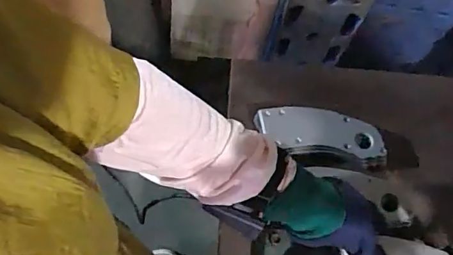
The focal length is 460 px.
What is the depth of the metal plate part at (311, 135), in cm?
65.8
